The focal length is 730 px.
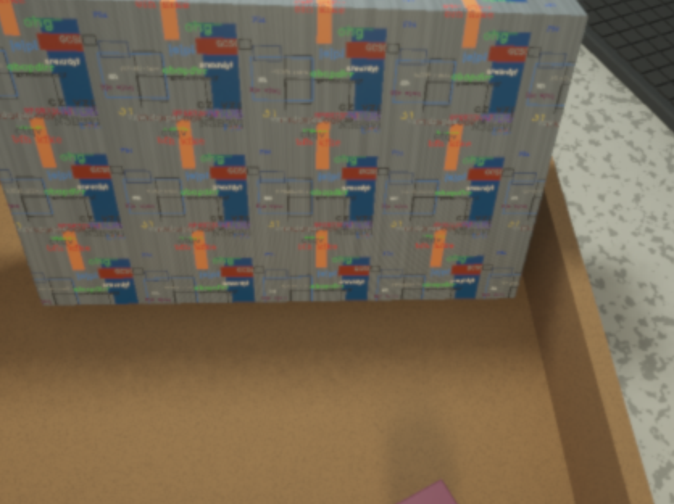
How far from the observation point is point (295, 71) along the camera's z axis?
378 mm

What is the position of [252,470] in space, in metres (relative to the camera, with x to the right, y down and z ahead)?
(-0.049, 0.128, 0.421)

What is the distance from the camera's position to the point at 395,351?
0.473 meters

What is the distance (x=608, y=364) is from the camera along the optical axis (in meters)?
0.389

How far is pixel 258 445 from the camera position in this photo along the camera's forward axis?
0.431m

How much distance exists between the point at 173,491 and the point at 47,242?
0.164m

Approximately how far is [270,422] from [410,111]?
0.662ft

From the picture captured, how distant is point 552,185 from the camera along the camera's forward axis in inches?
18.57

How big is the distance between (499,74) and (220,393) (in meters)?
0.250

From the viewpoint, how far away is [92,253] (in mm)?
447

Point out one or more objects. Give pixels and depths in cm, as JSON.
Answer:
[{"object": "box", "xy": [265, 123], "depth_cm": 39.6}]

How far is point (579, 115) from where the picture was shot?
2.067 feet

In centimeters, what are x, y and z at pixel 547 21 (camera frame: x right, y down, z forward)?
(10.6, -11.6, 36.6)

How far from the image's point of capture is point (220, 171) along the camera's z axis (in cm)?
41.4
